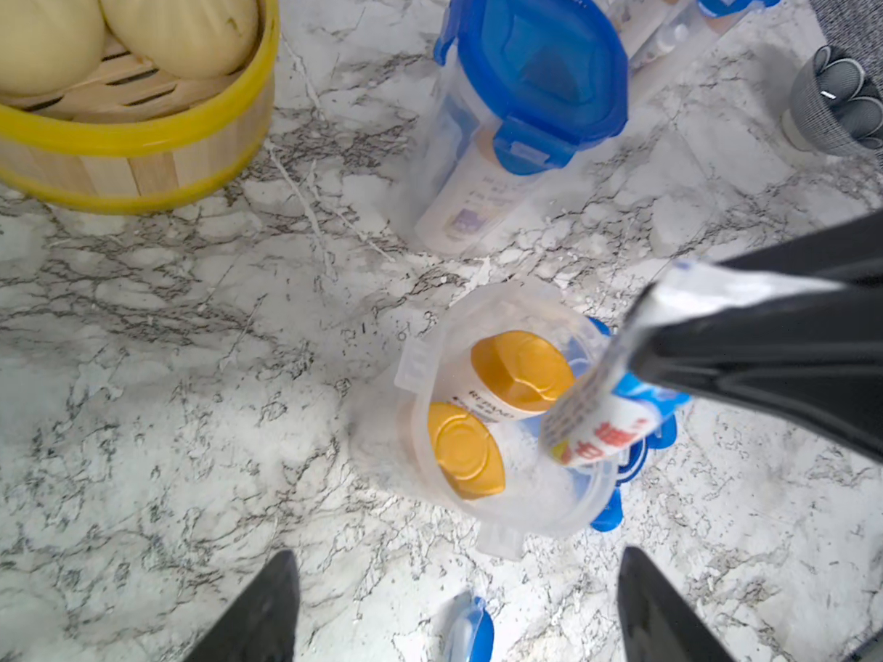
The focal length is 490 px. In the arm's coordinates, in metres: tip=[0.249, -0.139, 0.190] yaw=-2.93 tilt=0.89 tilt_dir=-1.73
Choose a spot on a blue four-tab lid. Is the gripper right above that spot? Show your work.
Blue four-tab lid: at (542, 56)
Spot straight below the gripper: (309, 516)
Error right in the image ~ 0.059 m
Error up in the image ~ 0.173 m
Image right, in the arm's axes = (cos(yaw), sin(yaw)) = (cos(-2.93), sin(-2.93)) = (-0.978, -0.210)
Image up, in the arm's axes = (-sin(yaw), cos(yaw)) = (0.210, -0.978)
Move = error right * image right + error up * image up = 0.059 * (-0.978, -0.210) + 0.173 * (0.210, -0.978) = (-0.021, -0.182) m
Target = tip + move = (0.249, -0.139) + (-0.021, -0.182) = (0.228, -0.321) m
Distance to move = sqrt((-0.021)**2 + (-0.182)**2) = 0.183 m
Lined up (within 0.02 m)? 0.183 >= 0.02, so no
